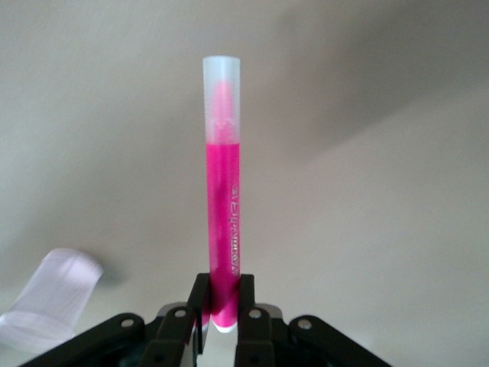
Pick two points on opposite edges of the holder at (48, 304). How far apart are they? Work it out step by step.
Physical size ≈ 8.4 cm
Edges: (26, 285), (76, 323)
Size in pixels = sqrt((76 - 26)^2 + (323 - 285)^2) = 63 px
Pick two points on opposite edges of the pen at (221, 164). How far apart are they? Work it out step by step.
Physical size ≈ 12.9 cm
Edges: (221, 331), (222, 56)
Size in pixels = sqrt((222 - 221)^2 + (331 - 56)^2) = 275 px
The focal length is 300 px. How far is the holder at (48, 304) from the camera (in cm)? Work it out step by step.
Depth = focal length * physical size / size in pixels = 300 * 8.4 / 63 = 40.0 cm
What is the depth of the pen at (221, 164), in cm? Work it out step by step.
Depth = focal length * physical size / size in pixels = 300 * 12.9 / 275 = 14.1 cm
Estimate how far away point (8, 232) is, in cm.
40.4
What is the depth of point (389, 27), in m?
0.207
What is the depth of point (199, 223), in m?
0.360
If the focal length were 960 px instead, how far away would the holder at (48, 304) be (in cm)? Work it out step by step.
Depth = focal length * physical size / size in pixels = 960 * 8.4 / 63 = 128.0 cm
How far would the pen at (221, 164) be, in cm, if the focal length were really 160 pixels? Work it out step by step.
Depth = focal length * physical size / size in pixels = 160 * 12.9 / 275 = 7.5 cm
